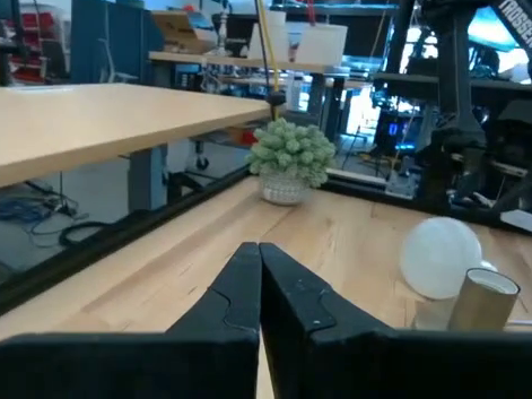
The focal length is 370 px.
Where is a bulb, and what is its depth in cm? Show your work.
Pixel: (442, 245)
Endpoints: (411, 285), (468, 228)
Apparent size = sqrt((468 - 411)^2 + (285 - 228)^2) = 81 px
Actual size: about 9.1 cm
Depth = focal length * actual size / apparent size = 370 * 9.1 / 81 = 41.6 cm
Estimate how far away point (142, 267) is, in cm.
44.7
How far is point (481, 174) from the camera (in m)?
0.531
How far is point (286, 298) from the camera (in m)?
0.074
